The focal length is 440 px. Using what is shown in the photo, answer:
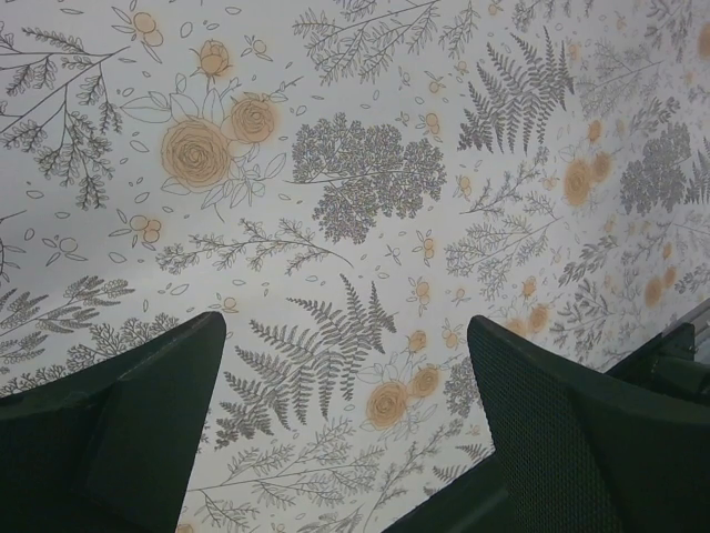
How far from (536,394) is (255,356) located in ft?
0.736

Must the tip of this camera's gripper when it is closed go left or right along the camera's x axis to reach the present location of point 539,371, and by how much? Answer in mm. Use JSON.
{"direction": "right", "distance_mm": 43}

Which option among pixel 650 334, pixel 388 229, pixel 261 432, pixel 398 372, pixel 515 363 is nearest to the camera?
pixel 515 363

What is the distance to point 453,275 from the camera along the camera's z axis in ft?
1.209

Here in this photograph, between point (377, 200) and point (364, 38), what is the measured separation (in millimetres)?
110

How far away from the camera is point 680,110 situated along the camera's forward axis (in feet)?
1.663

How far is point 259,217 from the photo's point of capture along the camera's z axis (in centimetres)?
27.8

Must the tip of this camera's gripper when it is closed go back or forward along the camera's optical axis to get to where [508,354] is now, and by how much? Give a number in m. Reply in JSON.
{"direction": "back", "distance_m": 0.039}

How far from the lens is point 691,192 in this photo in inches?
21.72

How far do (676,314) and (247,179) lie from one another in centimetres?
60.9

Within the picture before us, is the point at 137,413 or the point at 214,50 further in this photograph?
the point at 214,50

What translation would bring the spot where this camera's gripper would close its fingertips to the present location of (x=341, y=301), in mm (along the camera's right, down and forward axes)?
(-2, 4, 168)

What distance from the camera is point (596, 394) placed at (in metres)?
0.079

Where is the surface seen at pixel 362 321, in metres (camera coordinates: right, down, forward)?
(0.012, 0.038, 0.330)

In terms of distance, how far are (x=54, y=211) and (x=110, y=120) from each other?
0.056 m

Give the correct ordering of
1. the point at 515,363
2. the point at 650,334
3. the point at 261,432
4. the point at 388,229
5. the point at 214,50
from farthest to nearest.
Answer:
the point at 650,334 > the point at 388,229 > the point at 261,432 > the point at 214,50 > the point at 515,363

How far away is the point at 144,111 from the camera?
23.7 cm

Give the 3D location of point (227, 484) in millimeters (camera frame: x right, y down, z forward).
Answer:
(-81, 147, 296)

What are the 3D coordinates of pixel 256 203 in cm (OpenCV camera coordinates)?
(-5.7, -4.2, 27.5)

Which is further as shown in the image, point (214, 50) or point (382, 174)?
point (382, 174)

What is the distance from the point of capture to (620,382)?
0.086 m

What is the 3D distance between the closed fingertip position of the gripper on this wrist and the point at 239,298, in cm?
14.7

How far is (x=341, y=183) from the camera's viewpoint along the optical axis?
11.93 inches

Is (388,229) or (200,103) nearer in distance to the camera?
(200,103)

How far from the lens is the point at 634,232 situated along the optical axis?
49.8 cm

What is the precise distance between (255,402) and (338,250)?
0.119m

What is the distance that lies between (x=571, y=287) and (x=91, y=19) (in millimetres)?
459
